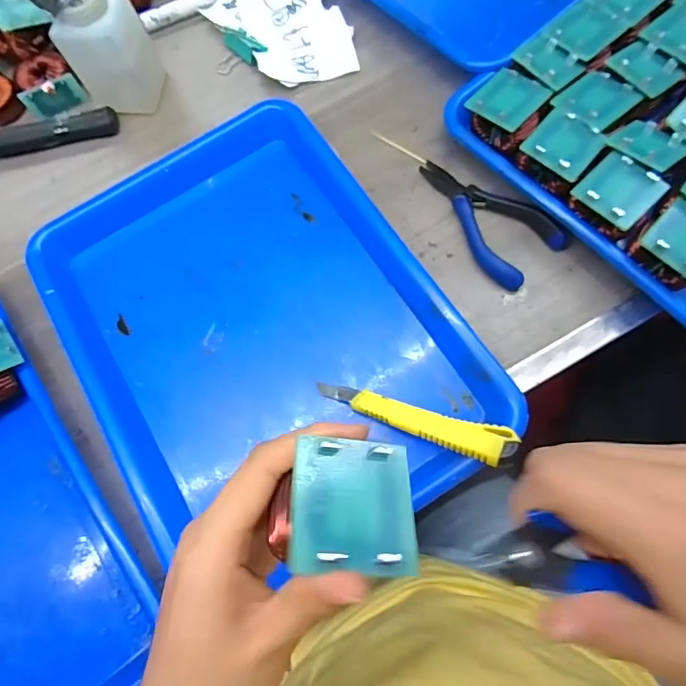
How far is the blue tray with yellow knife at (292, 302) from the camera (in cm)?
35.0
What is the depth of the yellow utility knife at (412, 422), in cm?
31.2
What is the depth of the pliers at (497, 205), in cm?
36.5
